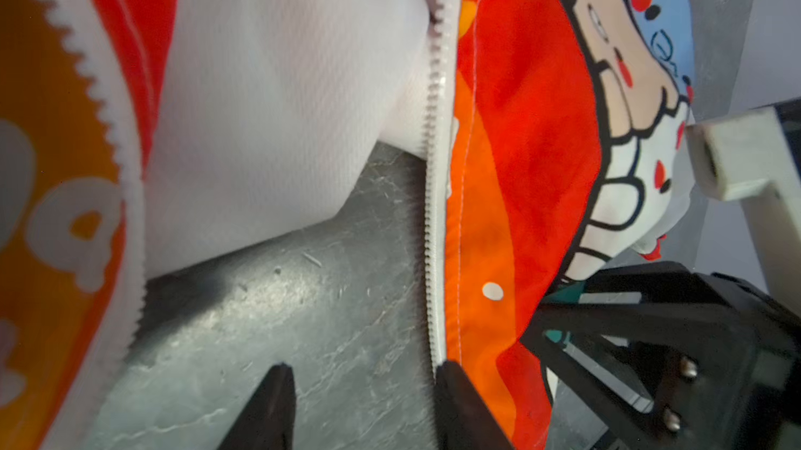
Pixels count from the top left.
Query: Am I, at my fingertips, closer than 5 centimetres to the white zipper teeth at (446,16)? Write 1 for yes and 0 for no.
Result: 0
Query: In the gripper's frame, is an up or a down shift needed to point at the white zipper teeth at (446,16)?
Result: up
